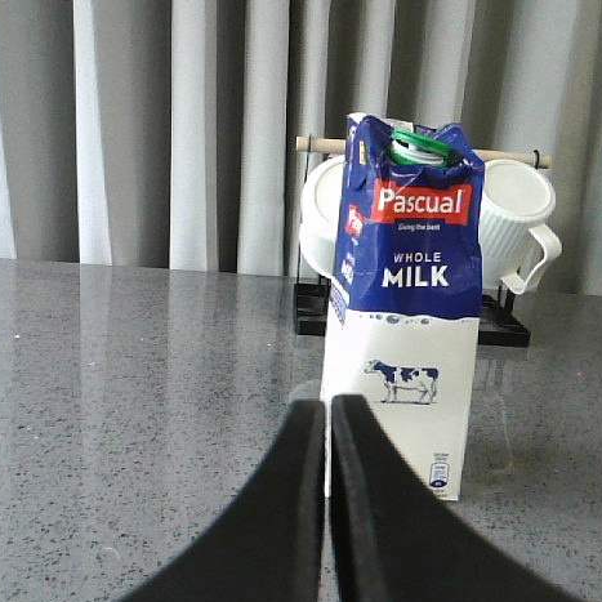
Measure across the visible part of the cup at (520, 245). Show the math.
True span ≈ 11.8 cm
Edges: (520, 163), (520, 293)
Span in the image = 293 − 163 = 130 px
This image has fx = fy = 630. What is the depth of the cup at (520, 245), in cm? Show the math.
Distance = focal length × true span ÷ span in the image = 630 × 11.8 ÷ 130 = 57.2 cm
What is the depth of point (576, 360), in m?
0.58
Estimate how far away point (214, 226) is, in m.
0.77
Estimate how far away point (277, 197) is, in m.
0.76
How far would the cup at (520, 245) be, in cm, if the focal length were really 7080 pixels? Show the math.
Distance = focal length × true span ÷ span in the image = 7080 × 11.8 ÷ 130 = 642.6 cm
